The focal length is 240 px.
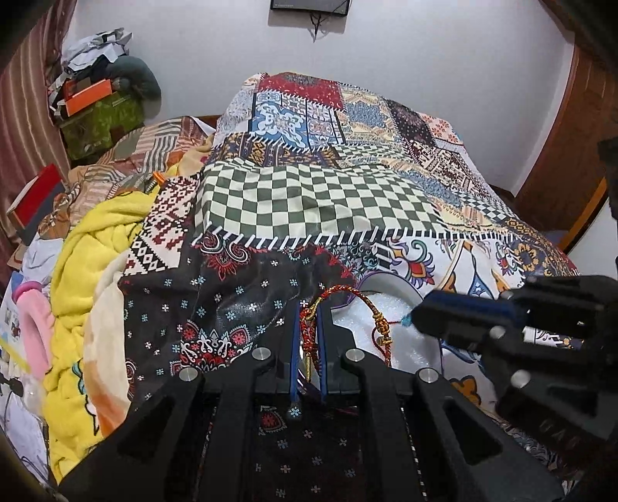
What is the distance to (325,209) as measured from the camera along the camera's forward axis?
216mm

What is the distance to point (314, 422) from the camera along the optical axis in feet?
0.38

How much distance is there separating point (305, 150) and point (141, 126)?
4.811 feet

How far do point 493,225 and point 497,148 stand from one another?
1.90m

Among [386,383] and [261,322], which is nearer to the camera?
[386,383]

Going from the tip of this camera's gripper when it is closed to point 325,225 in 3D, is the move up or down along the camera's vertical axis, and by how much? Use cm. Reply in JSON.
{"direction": "up", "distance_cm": 5.6}

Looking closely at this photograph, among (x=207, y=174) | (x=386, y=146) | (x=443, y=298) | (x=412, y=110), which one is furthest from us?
(x=412, y=110)

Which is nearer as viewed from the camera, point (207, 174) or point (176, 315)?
point (176, 315)

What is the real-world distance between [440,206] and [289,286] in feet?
0.65

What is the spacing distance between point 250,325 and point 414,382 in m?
0.12

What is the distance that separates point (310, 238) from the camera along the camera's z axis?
208 millimetres

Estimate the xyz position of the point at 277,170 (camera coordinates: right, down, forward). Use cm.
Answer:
(-3.5, -8.5, 24.8)

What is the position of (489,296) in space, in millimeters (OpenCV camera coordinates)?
(181, 48, 186)

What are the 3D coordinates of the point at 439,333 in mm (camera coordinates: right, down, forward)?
(62, 41, 96)

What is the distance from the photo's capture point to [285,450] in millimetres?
99

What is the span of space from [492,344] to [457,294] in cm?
4.4

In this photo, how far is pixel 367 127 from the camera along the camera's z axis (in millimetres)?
528

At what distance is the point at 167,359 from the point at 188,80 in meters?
1.55

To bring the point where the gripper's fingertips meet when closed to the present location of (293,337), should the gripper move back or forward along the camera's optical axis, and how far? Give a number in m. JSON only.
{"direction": "back", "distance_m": 0.042}

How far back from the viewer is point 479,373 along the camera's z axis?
0.14 m

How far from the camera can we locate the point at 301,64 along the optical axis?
3.415ft

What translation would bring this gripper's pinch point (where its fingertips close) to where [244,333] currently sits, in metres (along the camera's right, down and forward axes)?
(-0.044, 0.023, 0.020)

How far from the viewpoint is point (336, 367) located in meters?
0.08

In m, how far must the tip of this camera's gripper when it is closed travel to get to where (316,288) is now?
0.05

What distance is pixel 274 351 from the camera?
0.263 ft

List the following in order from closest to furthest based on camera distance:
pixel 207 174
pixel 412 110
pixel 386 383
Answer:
pixel 386 383, pixel 207 174, pixel 412 110

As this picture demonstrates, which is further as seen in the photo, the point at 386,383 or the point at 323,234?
the point at 323,234
